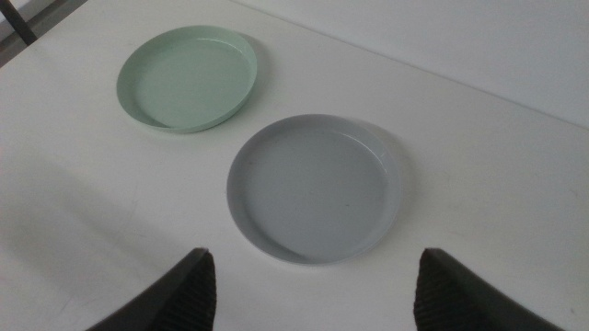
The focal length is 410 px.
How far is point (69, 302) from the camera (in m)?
0.41
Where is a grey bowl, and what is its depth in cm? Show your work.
Location: (313, 187)
Opposite edges: (226, 189), (402, 189)
Size in the image = 402 − 226 = 176 px
True size ≈ 18.4 cm
Distance = focal length × true size ÷ size in the image = 410 × 18.4 ÷ 176 = 42.9 cm
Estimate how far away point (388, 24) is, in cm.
52.5
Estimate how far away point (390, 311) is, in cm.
37.6
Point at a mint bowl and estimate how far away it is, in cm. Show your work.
Location: (187, 78)
Opposite edges: (117, 79), (256, 79)
Size in the image = 256 − 117 = 139 px
True size ≈ 18.8 cm
Distance = focal length × true size ÷ size in the image = 410 × 18.8 ÷ 139 = 55.5 cm
